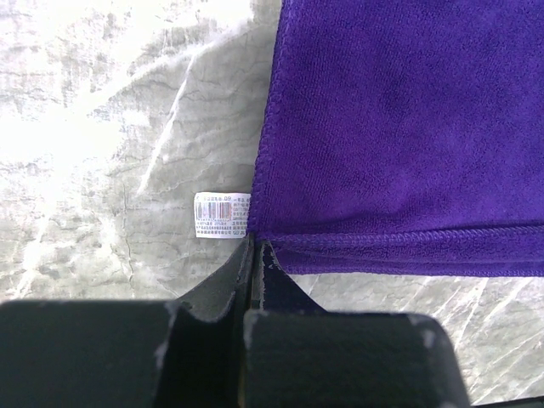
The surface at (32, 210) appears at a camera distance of 13.1 centimetres.
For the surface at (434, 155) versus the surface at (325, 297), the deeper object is the surface at (325, 297).
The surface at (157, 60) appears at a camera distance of 11.9 centimetres.
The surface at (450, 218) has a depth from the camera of 17.8 centimetres.
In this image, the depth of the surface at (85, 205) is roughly 13.5 centimetres.
